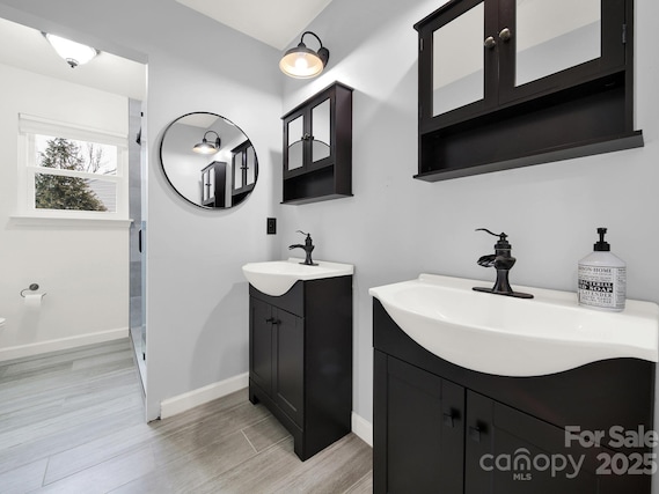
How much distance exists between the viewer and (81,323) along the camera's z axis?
2.56 metres

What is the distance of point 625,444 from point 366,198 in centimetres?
121

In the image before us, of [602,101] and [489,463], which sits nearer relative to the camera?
[489,463]

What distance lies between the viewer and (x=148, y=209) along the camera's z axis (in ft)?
5.13

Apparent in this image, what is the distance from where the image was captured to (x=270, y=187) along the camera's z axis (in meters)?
2.09

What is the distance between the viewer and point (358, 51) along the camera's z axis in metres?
1.55

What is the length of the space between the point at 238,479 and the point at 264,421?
1.34 feet

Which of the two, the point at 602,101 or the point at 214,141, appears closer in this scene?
the point at 602,101

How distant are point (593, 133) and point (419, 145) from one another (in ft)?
1.71

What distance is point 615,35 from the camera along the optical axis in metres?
0.78

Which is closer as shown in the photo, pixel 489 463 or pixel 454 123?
pixel 489 463

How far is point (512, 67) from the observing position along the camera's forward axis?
0.93 m

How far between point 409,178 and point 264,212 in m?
1.16

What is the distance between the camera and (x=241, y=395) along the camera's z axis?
6.23ft

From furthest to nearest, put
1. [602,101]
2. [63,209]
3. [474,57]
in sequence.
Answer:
[63,209]
[474,57]
[602,101]

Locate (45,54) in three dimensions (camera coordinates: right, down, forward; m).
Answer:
(-2.30, -1.56, 2.06)

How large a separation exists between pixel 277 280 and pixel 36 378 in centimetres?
225

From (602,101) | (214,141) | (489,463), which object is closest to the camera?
(489,463)

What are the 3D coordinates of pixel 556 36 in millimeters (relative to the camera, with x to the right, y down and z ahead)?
(696, -651, 883)

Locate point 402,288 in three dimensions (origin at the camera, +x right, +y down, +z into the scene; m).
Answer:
(0.27, 0.16, 1.03)

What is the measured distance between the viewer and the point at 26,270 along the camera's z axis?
227 centimetres

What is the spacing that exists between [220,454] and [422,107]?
190 centimetres

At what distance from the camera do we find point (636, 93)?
811 mm
